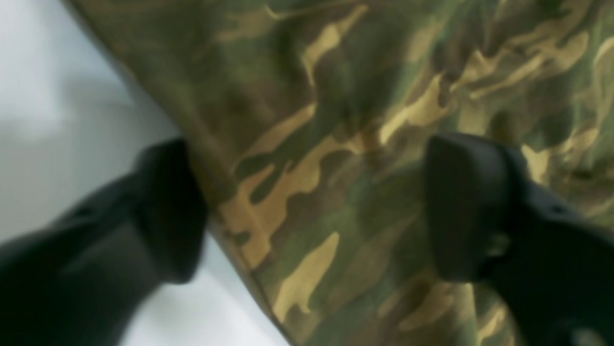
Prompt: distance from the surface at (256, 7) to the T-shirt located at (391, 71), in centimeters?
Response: About 5.6 centimeters.

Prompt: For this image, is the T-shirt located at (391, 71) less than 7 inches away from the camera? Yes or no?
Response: yes

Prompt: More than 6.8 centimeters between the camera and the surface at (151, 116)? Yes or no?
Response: yes

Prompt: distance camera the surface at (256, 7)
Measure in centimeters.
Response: It's roughly 13.1 centimeters from the lens.

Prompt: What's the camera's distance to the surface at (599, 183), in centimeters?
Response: Around 17.8 centimeters.

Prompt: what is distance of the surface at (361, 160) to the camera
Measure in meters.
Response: 0.131 meters or so.

